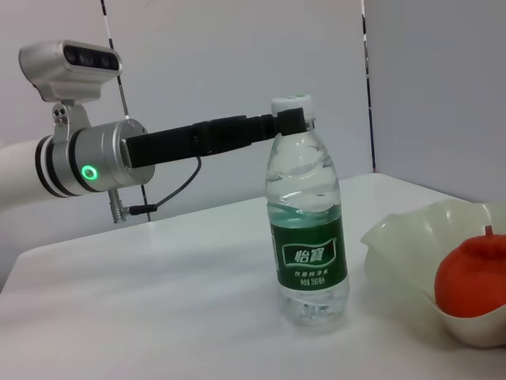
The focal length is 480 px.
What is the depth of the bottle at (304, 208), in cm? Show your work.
Actual span: about 19.0 cm
Endpoints: (293, 96), (316, 325)
Span in pixels = sqrt((316 - 293)^2 + (325 - 96)^2) = 230 px
Depth = focal length * actual span / span in pixels = 480 * 19.0 / 230 = 39.7 cm
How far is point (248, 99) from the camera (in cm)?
79.3
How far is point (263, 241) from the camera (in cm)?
62.3
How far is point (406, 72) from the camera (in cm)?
73.5
